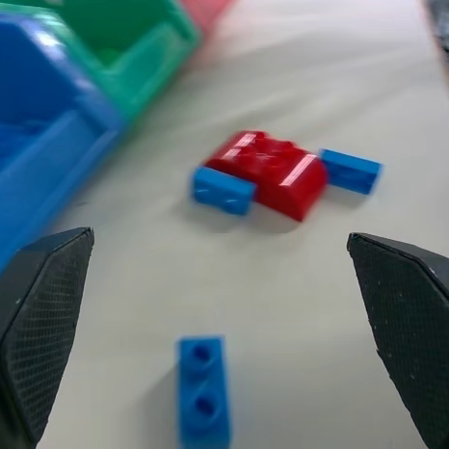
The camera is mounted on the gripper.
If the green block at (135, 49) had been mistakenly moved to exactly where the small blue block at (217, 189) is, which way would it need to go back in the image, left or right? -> left
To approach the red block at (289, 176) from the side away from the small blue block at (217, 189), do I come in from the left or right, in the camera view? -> right
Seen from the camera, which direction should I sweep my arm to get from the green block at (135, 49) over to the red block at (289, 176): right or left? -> right
